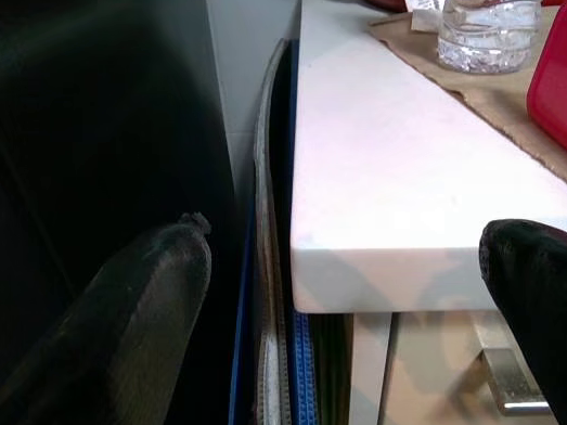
Input: What is the depth value of point [545, 271], in millimeters?
Output: About 74 mm.
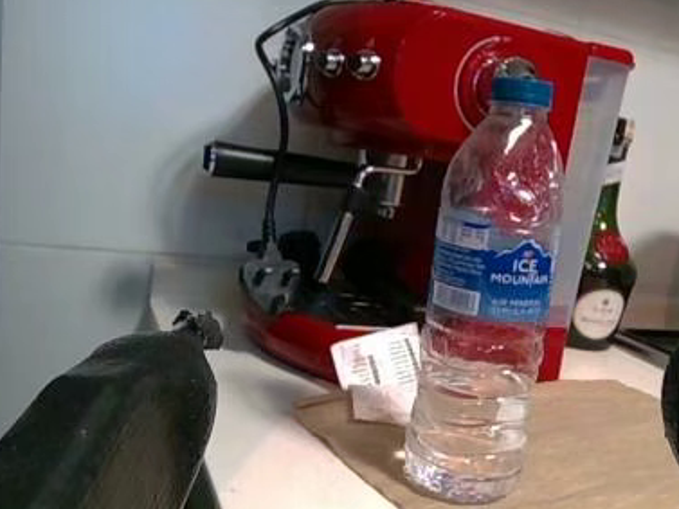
Input: What is the depth value of point [135, 177], in millimeters?
Output: About 686 mm.
